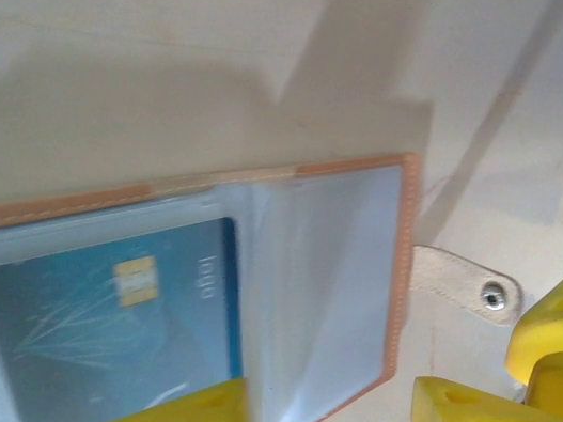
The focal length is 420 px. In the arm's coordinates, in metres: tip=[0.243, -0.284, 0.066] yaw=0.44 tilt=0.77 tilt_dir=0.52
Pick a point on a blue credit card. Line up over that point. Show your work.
Blue credit card: pixel (114, 307)
Where the gripper would land: (237, 325)
Error right in the picture: about -0.030 m
Error up in the picture: about 0.019 m
Picture right, in the arm's axes = (cos(yaw), sin(yaw)) = (cos(0.44), sin(0.44)) = (0.905, 0.426)
Picture up, in the arm's axes = (-sin(yaw), cos(yaw)) = (-0.426, 0.905)
Move = error right * picture right + error up * picture up = -0.030 * (0.905, 0.426) + 0.019 * (-0.426, 0.905) = (-0.035, 0.004) m
Goal = tip + move = (0.243, -0.284) + (-0.035, 0.004) = (0.208, -0.280) m
Distance to move = sqrt((-0.035)^2 + 0.004^2) = 0.035 m
Lined up already (within 0.02 m)? 0.035 >= 0.02, so no
